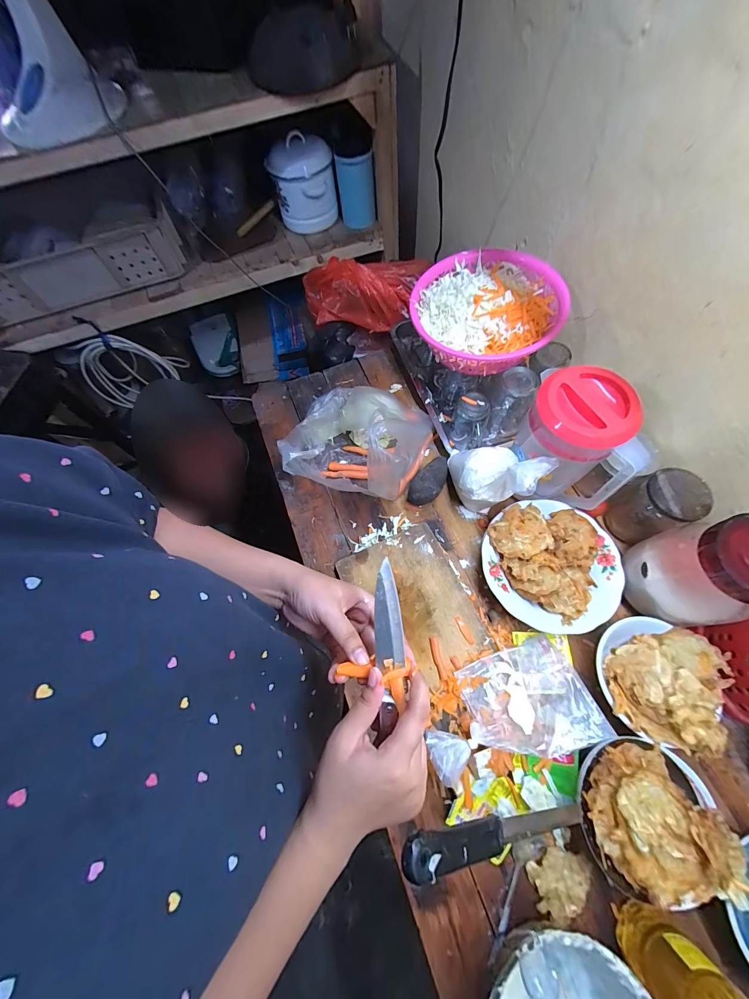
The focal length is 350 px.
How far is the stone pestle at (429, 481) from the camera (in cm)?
63.9
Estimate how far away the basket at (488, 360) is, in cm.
63.0
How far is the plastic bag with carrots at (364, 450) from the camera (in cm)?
64.3
